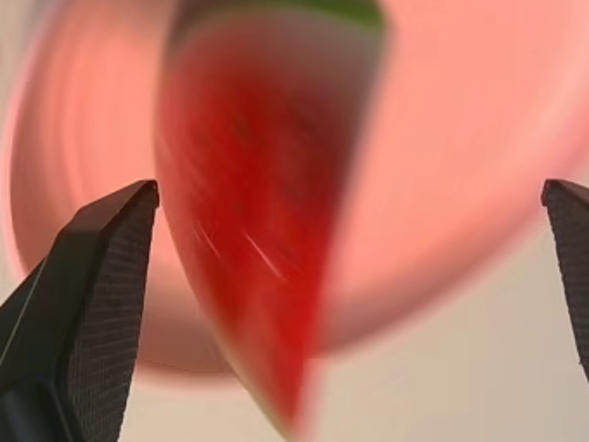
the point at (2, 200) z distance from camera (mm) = 157
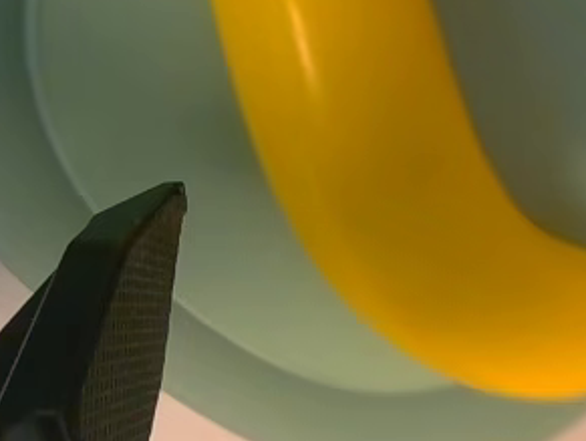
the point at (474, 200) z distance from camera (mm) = 162
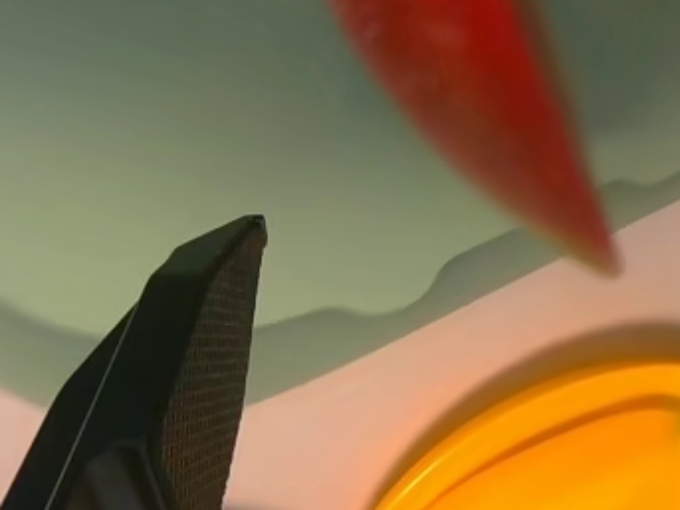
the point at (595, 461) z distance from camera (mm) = 283
